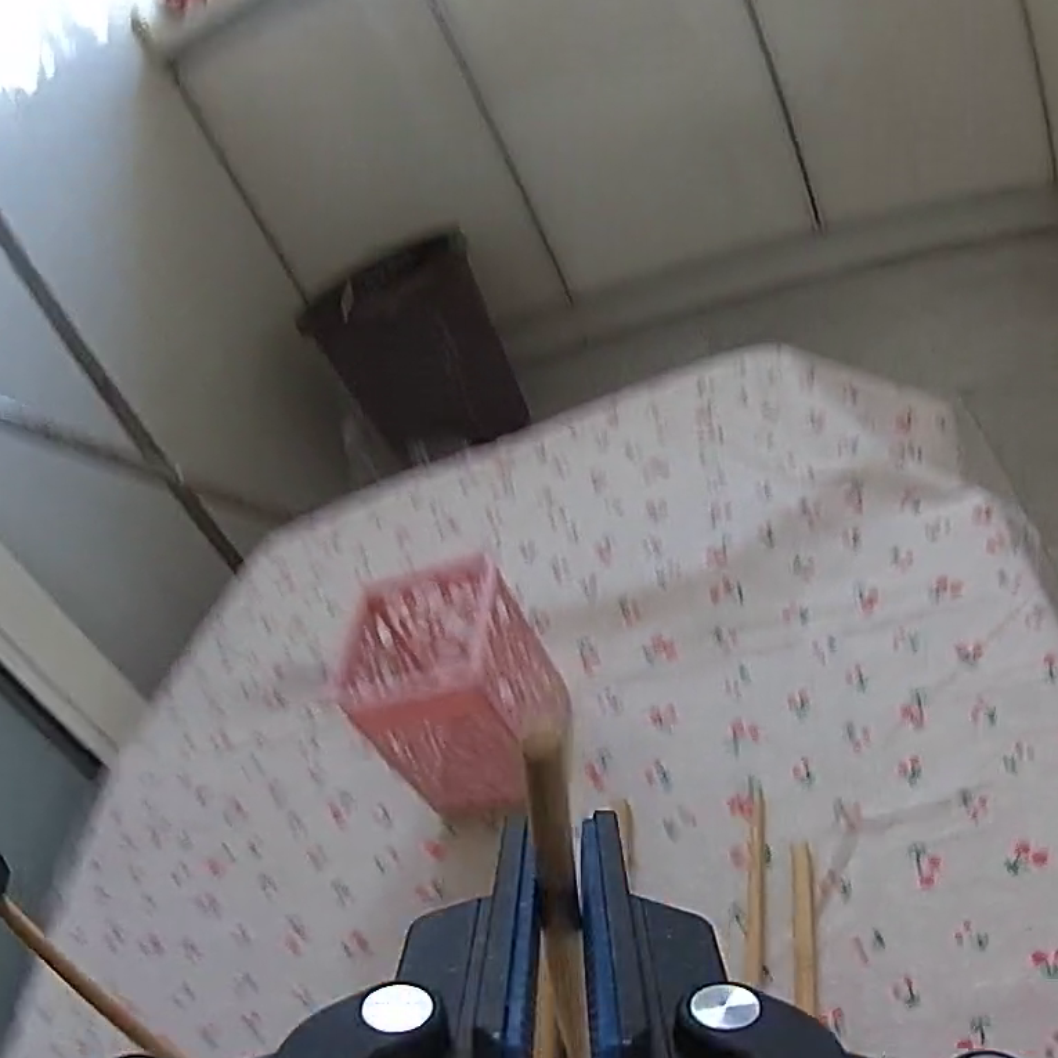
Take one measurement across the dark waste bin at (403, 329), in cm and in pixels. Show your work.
Real size: about 21.7 cm
Edge pixels: (342, 382), (493, 325)
Apparent size = sqrt((493 - 342)^2 + (382 - 325)^2) = 161 px
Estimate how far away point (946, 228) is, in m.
1.11
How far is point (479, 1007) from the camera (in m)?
0.08
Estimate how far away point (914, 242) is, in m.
1.14
